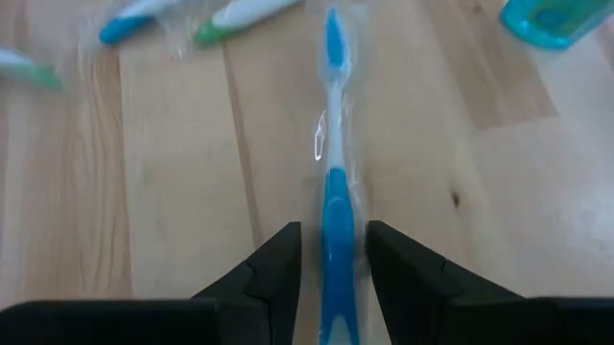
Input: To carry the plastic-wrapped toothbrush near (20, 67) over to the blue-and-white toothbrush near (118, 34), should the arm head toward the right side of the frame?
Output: Yes.
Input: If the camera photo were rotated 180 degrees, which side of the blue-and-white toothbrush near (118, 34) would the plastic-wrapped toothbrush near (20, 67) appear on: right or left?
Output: Right.
